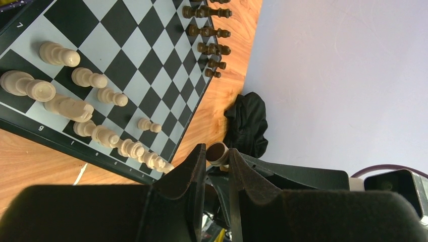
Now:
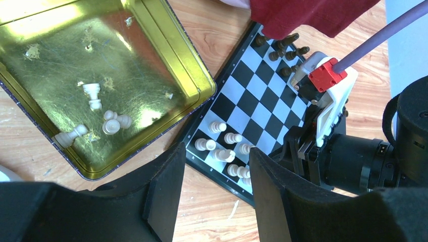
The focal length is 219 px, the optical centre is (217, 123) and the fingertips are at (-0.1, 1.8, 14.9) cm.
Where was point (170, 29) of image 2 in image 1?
out of view
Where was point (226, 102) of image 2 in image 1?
[82, 11]
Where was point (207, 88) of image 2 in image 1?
out of view
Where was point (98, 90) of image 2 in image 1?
out of view
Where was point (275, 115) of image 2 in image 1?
[155, 51]
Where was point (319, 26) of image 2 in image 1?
out of view
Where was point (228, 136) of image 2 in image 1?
[81, 75]
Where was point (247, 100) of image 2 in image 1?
[119, 18]
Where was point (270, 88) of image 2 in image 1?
[155, 9]
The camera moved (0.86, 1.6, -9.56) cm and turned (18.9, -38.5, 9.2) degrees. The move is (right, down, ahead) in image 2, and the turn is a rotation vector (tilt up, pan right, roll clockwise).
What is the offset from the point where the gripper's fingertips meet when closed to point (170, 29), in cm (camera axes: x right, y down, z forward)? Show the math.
Match in image 1: out of view, so can't triangulate
Estimated depth ≈ 26.3 cm
Right of the camera ≈ -5.8 cm
Down from the camera ≈ -11.3 cm
From the fingertips = (right, down, depth) - fingertips = (-5.8, -11.3, 26.3) - (-0.1, 1.8, 14.9) = (-5.7, -13.1, 11.4) cm
If I closed now, would that point be between the fingertips? no
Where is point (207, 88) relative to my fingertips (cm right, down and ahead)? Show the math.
Match in image 1: out of view, so can't triangulate
Estimated depth ≈ 27.2 cm
Right of the camera = (x - centre x) * depth / focal length = (207 - 217) * 27.2 / 219 = -1.2 cm
Down from the camera = (y - centre y) * depth / focal length = (88 - 123) * 27.2 / 219 = -4.3 cm
From the fingertips = (right, down, depth) - fingertips = (-1.2, -4.3, 27.2) - (-0.1, 1.8, 14.9) = (-1.1, -6.1, 12.3) cm
If I closed now, would that point be between the fingertips? no
